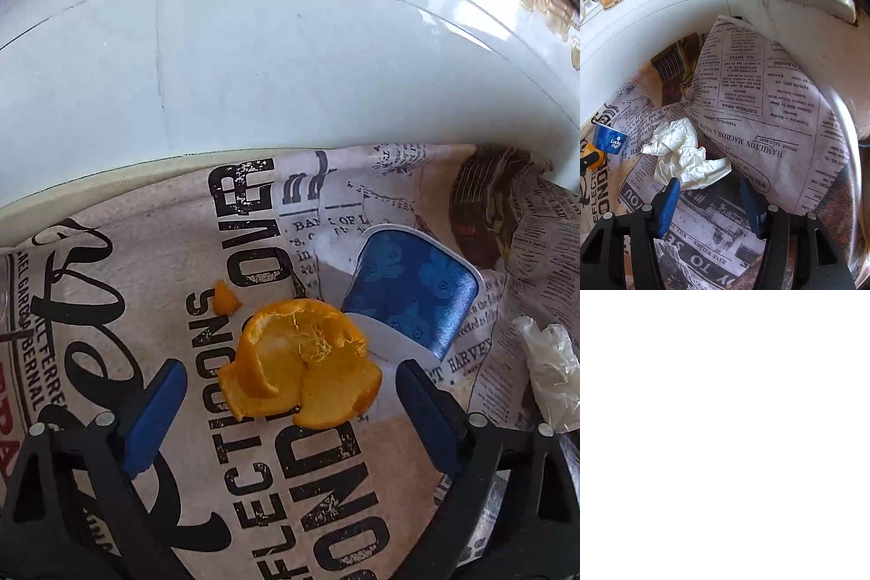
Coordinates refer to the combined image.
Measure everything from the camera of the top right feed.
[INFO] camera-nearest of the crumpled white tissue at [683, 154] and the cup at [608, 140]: the crumpled white tissue
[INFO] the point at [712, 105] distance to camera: 0.126 metres
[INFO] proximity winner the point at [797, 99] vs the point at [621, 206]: the point at [797, 99]
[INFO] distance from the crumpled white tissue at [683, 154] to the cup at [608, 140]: 0.149 metres
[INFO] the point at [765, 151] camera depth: 0.101 metres
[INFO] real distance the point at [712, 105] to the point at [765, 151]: 0.065 metres
